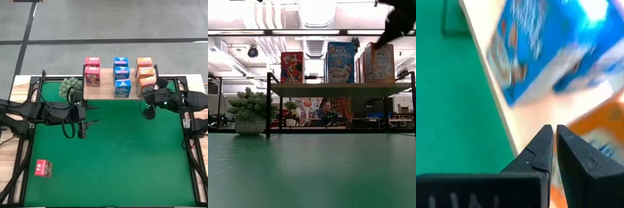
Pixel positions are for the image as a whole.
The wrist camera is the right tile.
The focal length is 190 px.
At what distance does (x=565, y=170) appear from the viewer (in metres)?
0.082

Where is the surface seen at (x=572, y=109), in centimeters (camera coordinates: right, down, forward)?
(7.0, 0.8, 24.2)

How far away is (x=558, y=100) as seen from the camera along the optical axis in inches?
9.47

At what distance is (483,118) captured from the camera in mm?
350

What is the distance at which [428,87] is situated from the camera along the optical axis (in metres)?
0.336

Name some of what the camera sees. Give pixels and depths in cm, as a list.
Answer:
- blue box (547,47): 13.4 cm

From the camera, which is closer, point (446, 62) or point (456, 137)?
point (456, 137)

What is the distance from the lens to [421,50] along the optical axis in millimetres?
363

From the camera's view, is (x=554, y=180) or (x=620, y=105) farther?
(x=554, y=180)

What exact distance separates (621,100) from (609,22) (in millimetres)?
104

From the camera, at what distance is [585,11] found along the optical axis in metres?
0.111

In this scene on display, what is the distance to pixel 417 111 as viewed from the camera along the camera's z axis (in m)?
0.313

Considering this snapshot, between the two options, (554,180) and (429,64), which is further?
(429,64)

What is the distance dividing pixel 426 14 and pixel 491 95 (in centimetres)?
21.6

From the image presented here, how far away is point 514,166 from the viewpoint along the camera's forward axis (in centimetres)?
6.2

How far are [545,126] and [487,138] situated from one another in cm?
24.8

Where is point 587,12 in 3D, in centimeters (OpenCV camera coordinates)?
(4.1, -5.6, 11.1)

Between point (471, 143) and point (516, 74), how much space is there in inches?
7.41
